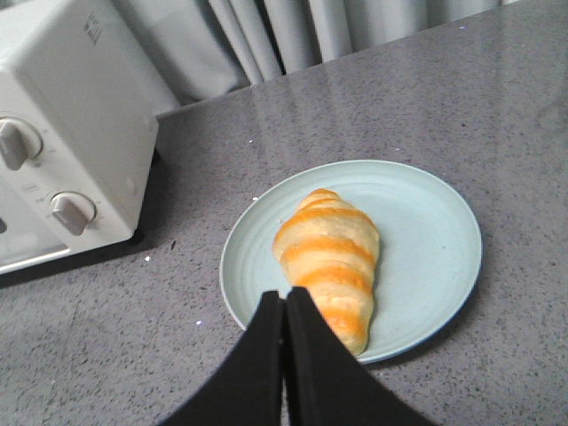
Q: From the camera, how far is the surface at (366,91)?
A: The surface at (366,91) sits about 0.548 m away.
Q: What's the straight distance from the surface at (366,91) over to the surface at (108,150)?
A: approx 0.315 m
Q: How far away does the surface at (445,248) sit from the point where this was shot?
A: Its depth is about 0.334 m.
